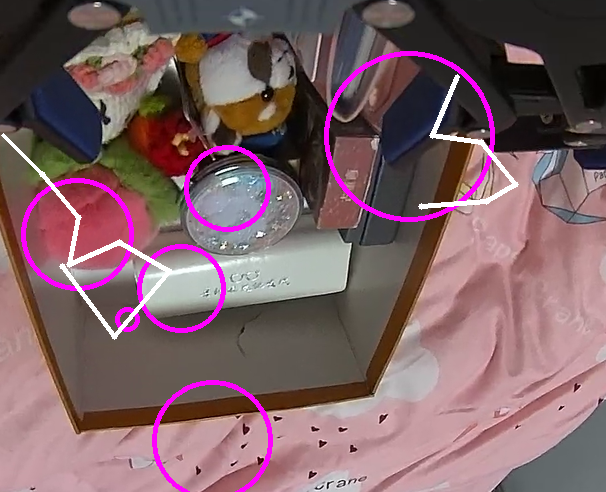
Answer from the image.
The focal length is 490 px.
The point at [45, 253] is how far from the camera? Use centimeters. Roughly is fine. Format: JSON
{"value_cm": 26}
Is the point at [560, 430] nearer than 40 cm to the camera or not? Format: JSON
{"value": false}
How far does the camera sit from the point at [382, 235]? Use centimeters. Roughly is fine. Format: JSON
{"value_cm": 30}
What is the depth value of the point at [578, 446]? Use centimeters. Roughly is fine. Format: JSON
{"value_cm": 166}
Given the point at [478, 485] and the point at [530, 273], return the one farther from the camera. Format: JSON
{"value": "point at [478, 485]"}
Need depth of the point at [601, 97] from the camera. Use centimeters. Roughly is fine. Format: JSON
{"value_cm": 8}
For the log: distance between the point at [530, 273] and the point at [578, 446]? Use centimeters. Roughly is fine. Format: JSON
{"value_cm": 171}
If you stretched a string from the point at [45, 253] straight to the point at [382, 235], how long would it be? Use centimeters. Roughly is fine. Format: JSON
{"value_cm": 20}
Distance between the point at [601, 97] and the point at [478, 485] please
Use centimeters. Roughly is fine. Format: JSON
{"value_cm": 109}
